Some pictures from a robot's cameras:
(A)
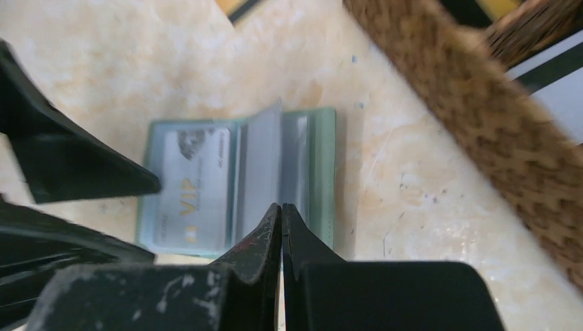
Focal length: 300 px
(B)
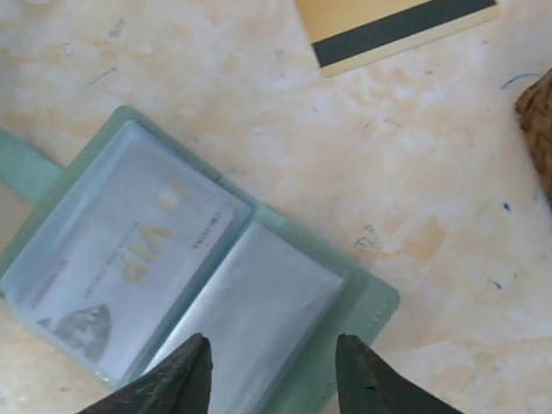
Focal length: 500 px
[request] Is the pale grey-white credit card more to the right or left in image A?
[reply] left
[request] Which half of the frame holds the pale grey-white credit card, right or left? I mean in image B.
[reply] left
